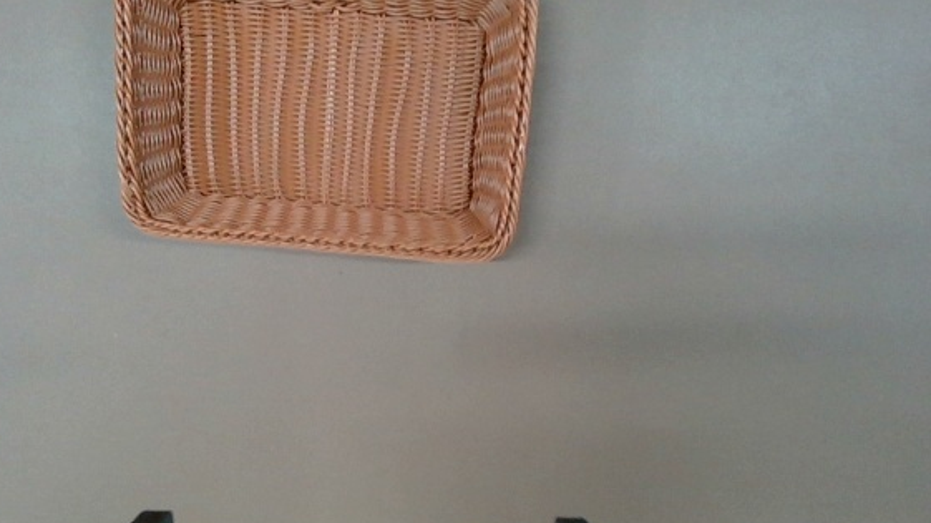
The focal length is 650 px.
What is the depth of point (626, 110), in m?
0.598
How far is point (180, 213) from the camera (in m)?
0.585
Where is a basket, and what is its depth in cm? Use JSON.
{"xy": [321, 95], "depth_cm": 59.4}
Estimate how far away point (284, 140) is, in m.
0.603
